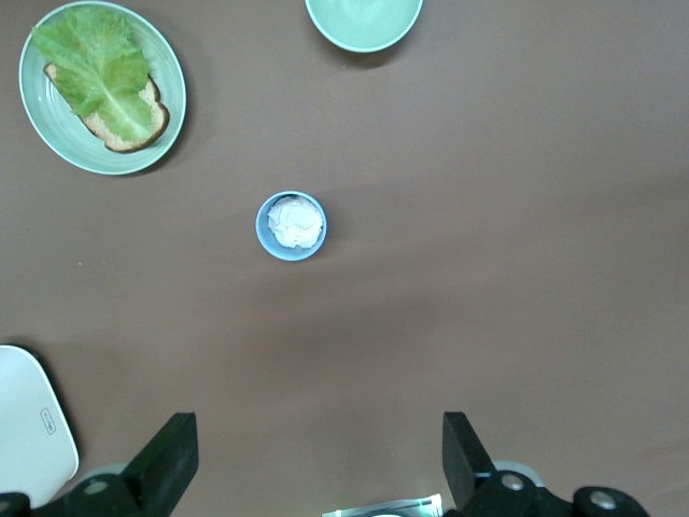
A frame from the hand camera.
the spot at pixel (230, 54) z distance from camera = 52 centimetres.
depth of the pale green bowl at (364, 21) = 50 centimetres.
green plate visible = 1.
